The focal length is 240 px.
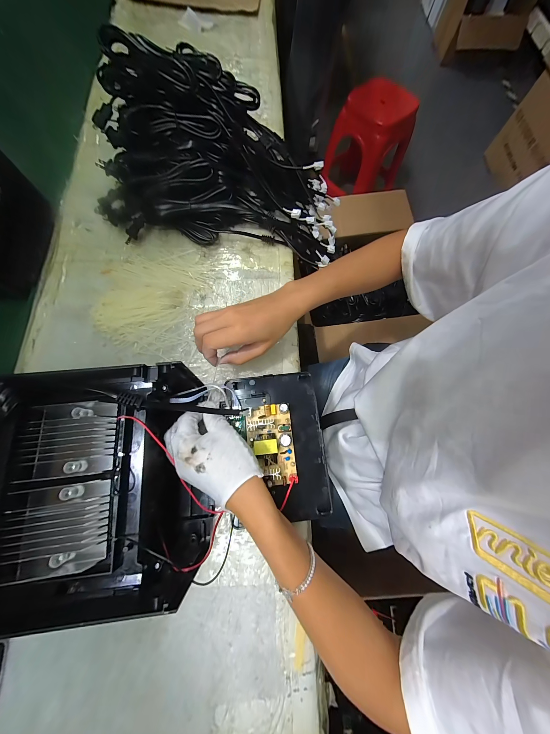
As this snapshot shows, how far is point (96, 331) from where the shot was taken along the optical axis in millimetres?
372

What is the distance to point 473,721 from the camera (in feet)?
0.583

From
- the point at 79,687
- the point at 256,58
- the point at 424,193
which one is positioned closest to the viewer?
the point at 79,687

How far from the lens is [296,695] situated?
0.853 ft

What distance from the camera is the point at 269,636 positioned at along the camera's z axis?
0.902 feet

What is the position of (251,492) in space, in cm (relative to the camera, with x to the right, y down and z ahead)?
(-2.2, 11.9, 22.7)

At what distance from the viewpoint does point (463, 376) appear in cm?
23.1

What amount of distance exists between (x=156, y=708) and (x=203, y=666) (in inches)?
2.28

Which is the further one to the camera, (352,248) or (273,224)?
(352,248)

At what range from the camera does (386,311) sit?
780 mm

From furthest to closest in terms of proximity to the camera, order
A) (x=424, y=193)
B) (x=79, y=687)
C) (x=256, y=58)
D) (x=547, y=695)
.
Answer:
(x=424, y=193)
(x=256, y=58)
(x=79, y=687)
(x=547, y=695)

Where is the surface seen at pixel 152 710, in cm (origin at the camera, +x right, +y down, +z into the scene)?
(-13.0, 36.5, 25.5)

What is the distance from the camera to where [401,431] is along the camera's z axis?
0.316 m

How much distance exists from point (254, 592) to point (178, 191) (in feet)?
1.874

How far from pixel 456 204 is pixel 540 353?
2.153m

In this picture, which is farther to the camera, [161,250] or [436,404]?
[161,250]

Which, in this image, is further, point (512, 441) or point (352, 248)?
point (352, 248)

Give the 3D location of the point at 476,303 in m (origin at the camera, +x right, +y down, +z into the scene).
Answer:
(0.199, -0.063, 0.237)

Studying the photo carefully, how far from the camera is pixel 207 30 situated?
597 millimetres

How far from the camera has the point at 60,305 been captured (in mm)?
382

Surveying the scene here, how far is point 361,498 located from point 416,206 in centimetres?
207.2

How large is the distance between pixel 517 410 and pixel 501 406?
11mm

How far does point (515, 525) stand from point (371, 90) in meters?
1.562
